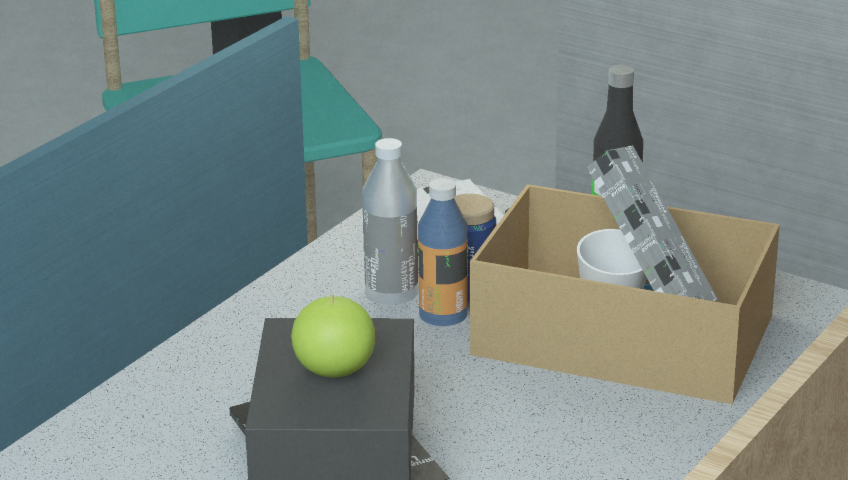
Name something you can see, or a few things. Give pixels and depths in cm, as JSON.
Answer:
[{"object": "box", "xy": [332, 411], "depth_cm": 196.5}]

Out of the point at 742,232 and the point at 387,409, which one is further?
the point at 742,232

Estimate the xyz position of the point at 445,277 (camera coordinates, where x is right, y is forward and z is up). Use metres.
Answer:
(0.024, 2.296, -0.043)

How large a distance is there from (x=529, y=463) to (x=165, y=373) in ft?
1.427

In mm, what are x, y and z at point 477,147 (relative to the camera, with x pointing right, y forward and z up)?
(124, 4683, 214)

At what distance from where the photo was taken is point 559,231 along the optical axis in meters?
2.385

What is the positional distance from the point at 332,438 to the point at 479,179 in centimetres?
262.4

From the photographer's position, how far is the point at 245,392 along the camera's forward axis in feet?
7.236

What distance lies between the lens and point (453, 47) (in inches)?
205.12

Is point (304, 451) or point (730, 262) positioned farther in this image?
point (730, 262)

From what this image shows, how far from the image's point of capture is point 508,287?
7.252 ft

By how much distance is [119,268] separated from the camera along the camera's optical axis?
8.303ft

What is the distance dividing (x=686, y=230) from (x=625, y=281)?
142 mm

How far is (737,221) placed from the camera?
2.295 m

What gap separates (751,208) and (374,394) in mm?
1742

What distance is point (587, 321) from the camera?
219.3 centimetres

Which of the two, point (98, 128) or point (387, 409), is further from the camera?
point (98, 128)

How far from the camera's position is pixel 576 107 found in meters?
3.727
